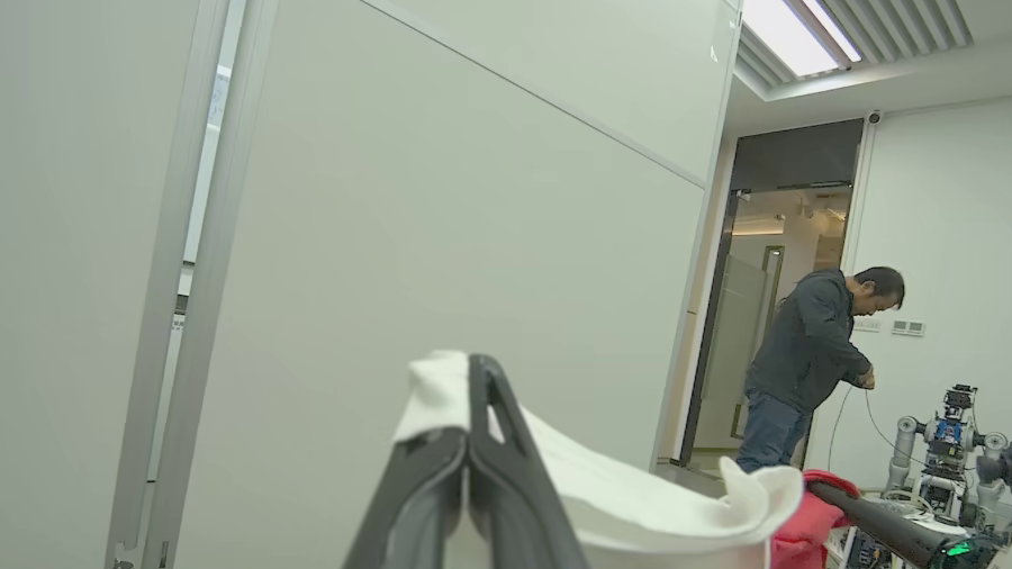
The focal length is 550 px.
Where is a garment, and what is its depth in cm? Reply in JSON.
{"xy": [806, 358], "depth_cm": 257.9}
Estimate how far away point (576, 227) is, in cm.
106.6
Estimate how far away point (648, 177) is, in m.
1.178
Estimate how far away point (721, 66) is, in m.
1.260
